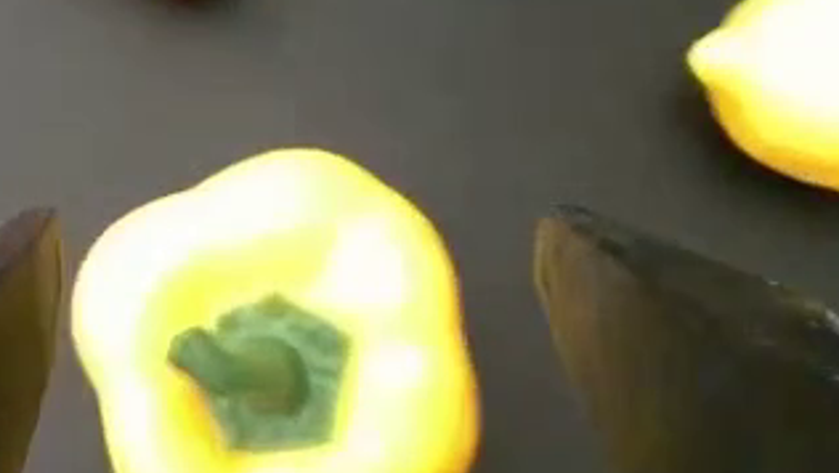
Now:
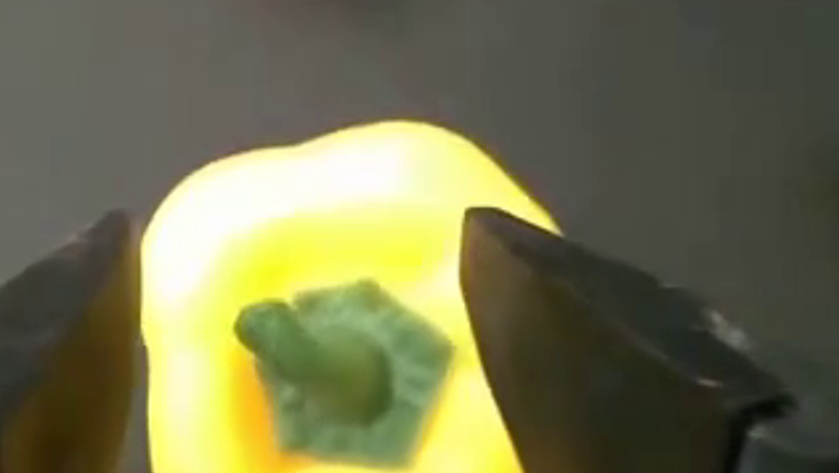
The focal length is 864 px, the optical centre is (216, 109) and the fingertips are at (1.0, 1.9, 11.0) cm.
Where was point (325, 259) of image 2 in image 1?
[234, 283]
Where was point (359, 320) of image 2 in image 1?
[270, 328]
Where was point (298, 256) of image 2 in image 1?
[211, 285]
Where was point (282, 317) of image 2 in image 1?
[203, 340]
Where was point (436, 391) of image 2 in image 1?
[345, 376]
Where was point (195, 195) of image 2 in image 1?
[111, 248]
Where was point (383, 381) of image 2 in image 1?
[299, 375]
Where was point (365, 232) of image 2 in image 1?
[264, 253]
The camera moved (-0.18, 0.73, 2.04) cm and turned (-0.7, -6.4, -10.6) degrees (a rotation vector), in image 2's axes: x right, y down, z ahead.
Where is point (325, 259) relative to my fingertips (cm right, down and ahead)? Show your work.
Match in image 1: (234, 283)
Lens distortion: small
Without the rotation = (234, 283) rotated by (0.7, 6.4, 10.6) degrees = (299, 282)
Shift in x = 299 - 325 = -26 px
Pixels from centre = 299 - 216 = 83 px
Depth = (focal length * move right - pixels from centre * move ahead) / shift = (864 * (-0.18) - 83 * 2.04) / (-26) = (-155.52 - 169.32) / (-26) = -324.84 / (-26) = 12.5 cm
Right of the camera = (x - centre x) * depth / focal length = (325 - 216) * 12.5 / 864 = 1.6 cm
Down from the camera = (y - centre y) * depth / focal length = (259 - 109) * 12.5 / 864 = 2.2 cm
Offset = (right, down, depth) - fingertips = (1.6, 2.2, 12.5) - (1.0, 1.9, 11.0) = (0.6, 0.3, 1.5) cm
Between the fingers? maybe
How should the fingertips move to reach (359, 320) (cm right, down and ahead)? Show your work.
Match in image 1: (270, 328)
Lens distortion: small
Without the rotation = (270, 328) rotated by (0.7, 6.4, 10.6) degrees = (326, 334)
Shift in x = 326 - 359 = -33 px
Pixels from centre = 326 - 216 = 110 px
Depth = (focal length * move right - pixels from centre * move ahead) / shift = (864 * (-0.18) - 110 * 2.04) / (-33) = (-155.52 - 224.4) / (-33) = -379.92 / (-33) = 11.5 cm
Right of the camera = (x - centre x) * depth / focal length = (359 - 216) * 11.5 / 864 = 1.9 cm
Down from the camera = (y - centre y) * depth / focal length = (320 - 109) * 11.5 / 864 = 2.8 cm
Offset = (right, down, depth) - fingertips = (1.9, 2.8, 11.5) - (1.0, 1.9, 11.0) = (0.9, 0.9, 0.5) cm
Between the fingers? maybe
